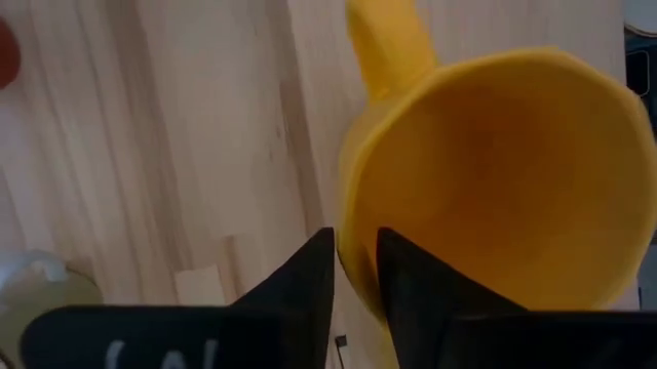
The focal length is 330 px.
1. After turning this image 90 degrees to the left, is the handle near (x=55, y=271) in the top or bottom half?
bottom
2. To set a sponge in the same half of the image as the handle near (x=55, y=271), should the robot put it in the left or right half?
left
